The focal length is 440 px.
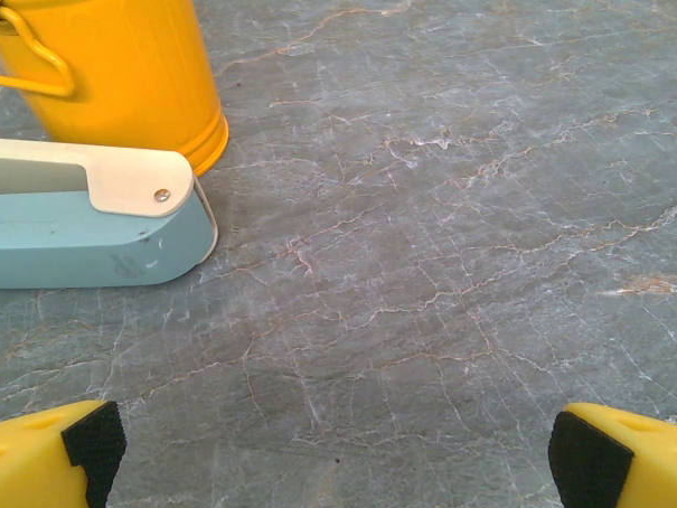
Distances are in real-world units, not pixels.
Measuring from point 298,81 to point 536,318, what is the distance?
0.213 m

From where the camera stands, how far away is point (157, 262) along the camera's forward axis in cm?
18.2

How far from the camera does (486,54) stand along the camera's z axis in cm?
30.9

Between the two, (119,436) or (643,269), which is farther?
(643,269)

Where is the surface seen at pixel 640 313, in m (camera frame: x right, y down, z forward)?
(0.125, 0.025, 0.182)

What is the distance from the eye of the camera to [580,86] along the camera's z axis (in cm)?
28.3

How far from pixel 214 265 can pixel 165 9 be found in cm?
11.0

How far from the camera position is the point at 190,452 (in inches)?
6.04

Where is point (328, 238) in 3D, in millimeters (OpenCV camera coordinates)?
(-5, -7, 211)

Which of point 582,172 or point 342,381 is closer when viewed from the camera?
point 342,381

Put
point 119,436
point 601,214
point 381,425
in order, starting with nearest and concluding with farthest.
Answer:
point 119,436
point 381,425
point 601,214

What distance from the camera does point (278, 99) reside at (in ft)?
0.932

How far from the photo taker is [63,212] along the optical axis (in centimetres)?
17.7

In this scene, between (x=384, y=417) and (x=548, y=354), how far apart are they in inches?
2.76

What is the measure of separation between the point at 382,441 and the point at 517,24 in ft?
1.061

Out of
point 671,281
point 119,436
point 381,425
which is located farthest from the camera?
point 671,281

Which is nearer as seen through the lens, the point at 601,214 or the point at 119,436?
the point at 119,436

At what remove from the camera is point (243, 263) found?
8.02 inches

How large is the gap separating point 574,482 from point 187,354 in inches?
5.56

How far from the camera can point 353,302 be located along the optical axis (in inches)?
7.46

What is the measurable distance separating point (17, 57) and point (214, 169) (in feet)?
0.322

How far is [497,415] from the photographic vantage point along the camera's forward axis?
158mm

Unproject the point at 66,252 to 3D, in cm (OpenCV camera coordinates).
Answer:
(-10.8, -0.1, 17.1)
